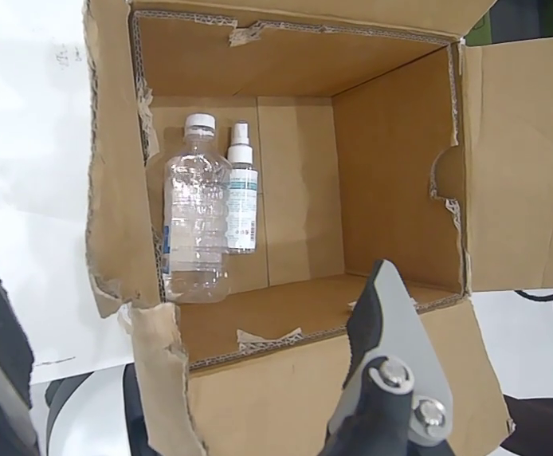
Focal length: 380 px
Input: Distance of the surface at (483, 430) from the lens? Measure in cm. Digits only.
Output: 34.6
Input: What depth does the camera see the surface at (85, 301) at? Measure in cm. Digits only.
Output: 34.6
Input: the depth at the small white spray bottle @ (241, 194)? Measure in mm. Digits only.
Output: 391
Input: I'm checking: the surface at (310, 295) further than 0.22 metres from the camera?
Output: Yes.
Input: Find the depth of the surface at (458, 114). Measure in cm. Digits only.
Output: 39.3
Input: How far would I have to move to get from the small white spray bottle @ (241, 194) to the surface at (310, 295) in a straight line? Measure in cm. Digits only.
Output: 12.9
